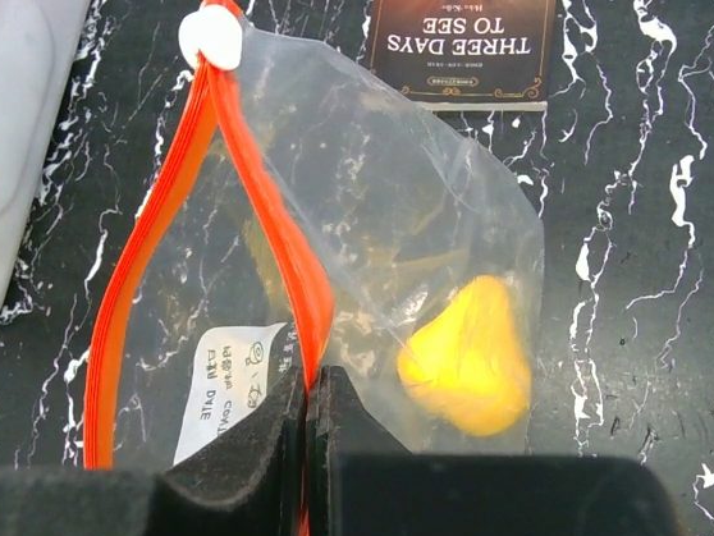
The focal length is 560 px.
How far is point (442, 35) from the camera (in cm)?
44.4
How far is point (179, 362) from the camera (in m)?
0.46
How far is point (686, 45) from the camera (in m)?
0.40
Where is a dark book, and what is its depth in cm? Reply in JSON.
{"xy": [458, 50], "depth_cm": 43.9}
